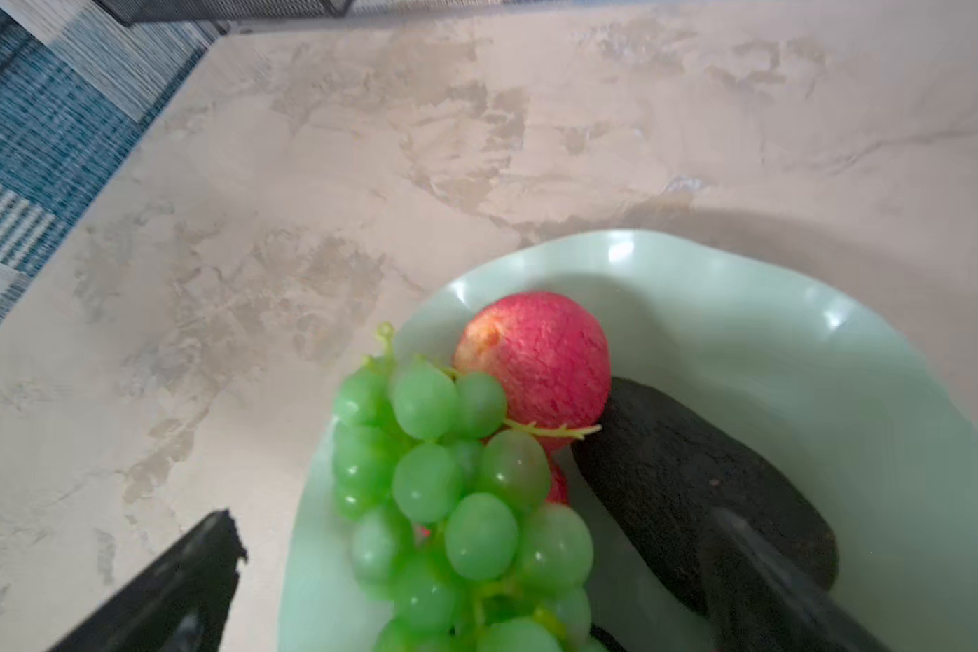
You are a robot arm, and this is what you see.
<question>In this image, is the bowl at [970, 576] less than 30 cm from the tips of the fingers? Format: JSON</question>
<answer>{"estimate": true}</answer>
